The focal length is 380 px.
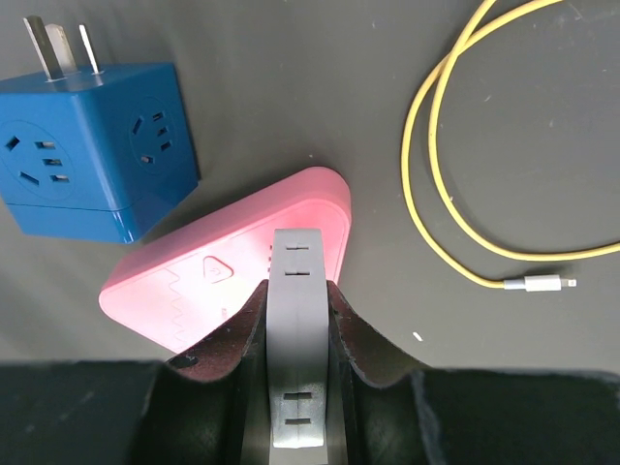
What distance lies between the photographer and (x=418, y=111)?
0.155m

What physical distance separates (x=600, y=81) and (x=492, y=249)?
0.252 ft

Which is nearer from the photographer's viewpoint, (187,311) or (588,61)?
(588,61)

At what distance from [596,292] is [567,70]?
108 millimetres

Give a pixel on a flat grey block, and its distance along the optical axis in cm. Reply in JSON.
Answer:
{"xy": [296, 339], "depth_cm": 9.3}

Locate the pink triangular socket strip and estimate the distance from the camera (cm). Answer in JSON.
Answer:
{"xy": [213, 271], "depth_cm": 16.9}

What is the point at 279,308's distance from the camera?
10.1 cm

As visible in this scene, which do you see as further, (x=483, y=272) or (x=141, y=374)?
(x=483, y=272)

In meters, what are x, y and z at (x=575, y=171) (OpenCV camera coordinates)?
(0.109, -0.026, 0.154)

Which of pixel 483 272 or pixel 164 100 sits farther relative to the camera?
pixel 483 272

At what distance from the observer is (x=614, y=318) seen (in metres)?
0.186

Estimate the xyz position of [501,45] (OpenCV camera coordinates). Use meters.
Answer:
(0.070, -0.069, 0.136)

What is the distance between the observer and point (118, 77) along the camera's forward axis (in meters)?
0.141

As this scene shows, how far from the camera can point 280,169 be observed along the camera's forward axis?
7.21 inches

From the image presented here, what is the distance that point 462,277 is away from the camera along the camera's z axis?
0.635ft

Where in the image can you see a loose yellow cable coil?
(443, 195)

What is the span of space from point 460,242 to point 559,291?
0.056m

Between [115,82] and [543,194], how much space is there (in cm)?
17.6

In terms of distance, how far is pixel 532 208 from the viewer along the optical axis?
6.53 inches

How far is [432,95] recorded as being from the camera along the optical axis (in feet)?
0.492
